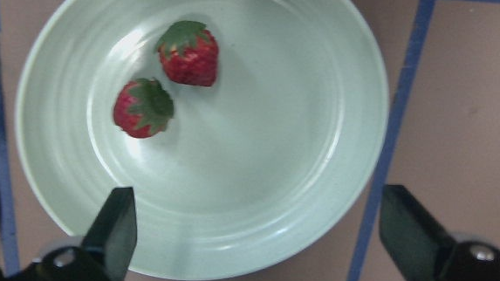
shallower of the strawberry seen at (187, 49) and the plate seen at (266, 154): the strawberry
